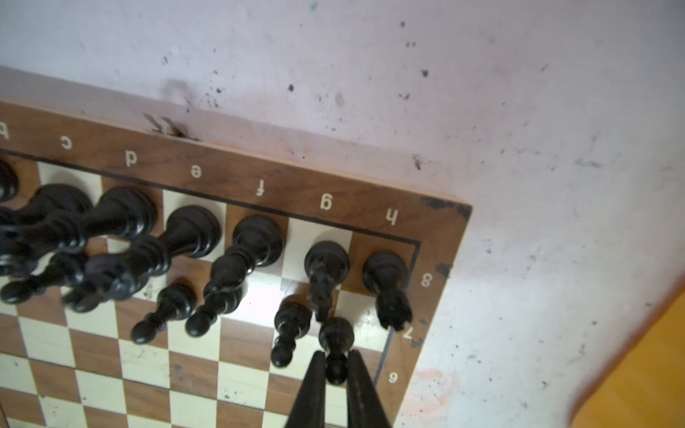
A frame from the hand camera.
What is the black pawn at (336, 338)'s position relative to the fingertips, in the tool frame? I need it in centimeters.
right by 0.1 cm; up by 0.7 cm; forward by 0.5 cm
